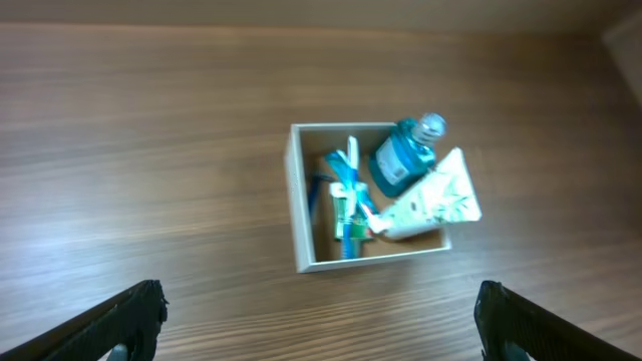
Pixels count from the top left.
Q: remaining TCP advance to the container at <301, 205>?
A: 275 mm
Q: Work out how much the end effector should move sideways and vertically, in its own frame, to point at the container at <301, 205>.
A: left: 25 mm, then down: 130 mm
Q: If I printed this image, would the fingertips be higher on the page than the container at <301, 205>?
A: no
